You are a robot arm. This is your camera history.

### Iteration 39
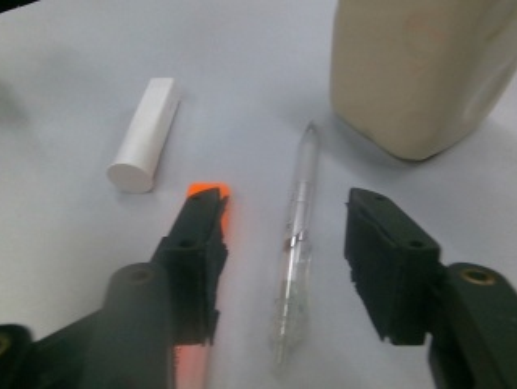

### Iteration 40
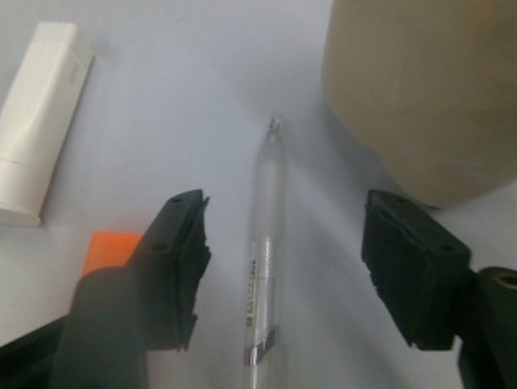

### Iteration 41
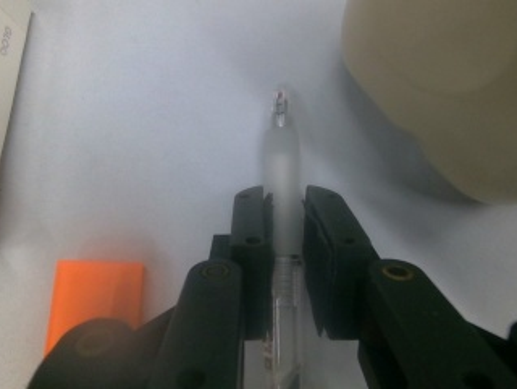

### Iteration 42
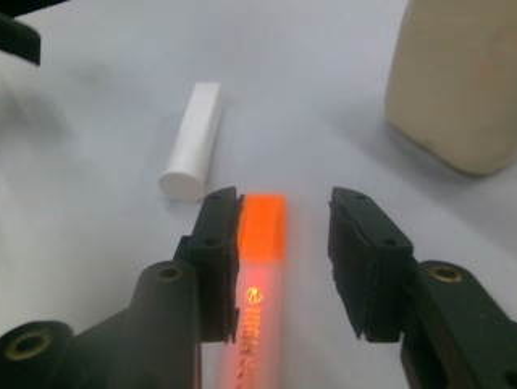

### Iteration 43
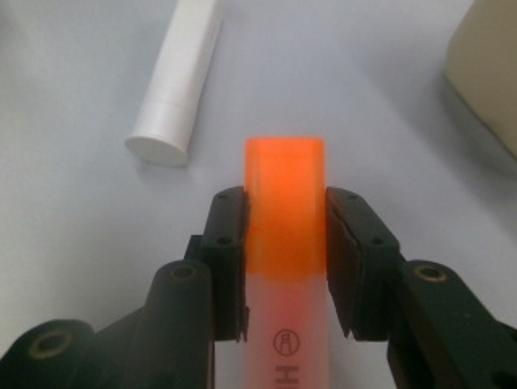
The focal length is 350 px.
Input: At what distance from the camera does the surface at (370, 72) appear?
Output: Approximately 17.2 cm
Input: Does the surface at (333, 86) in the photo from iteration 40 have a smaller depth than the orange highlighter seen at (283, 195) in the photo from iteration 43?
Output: No
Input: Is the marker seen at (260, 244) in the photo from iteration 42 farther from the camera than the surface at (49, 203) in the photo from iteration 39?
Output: No
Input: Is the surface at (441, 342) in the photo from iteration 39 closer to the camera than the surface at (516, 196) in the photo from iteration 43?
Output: Yes
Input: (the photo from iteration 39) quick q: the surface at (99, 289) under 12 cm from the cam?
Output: No
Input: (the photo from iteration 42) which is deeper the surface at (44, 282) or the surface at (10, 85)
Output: The surface at (10, 85)
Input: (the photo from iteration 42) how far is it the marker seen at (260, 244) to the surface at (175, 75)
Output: Approximately 18.3 cm
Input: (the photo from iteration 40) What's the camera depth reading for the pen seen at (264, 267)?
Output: Approximately 13.3 cm
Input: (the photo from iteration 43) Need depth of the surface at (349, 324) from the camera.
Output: Approximately 7.5 cm
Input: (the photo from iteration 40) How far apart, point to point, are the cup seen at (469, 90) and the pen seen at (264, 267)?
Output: Approximately 8.7 cm
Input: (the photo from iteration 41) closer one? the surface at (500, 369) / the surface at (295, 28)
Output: The surface at (500, 369)
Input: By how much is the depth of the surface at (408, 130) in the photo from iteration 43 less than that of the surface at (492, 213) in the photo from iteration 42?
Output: 2.4 cm
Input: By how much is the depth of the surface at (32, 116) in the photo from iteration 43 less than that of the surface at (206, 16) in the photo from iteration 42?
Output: 17.0 cm
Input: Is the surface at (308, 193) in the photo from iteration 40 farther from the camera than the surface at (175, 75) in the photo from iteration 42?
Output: No
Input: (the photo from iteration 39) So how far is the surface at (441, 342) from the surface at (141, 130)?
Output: Approximately 19.5 cm
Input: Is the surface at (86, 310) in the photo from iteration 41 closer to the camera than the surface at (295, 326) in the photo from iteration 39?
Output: Yes
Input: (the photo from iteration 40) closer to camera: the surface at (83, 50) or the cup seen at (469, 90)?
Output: The cup seen at (469, 90)
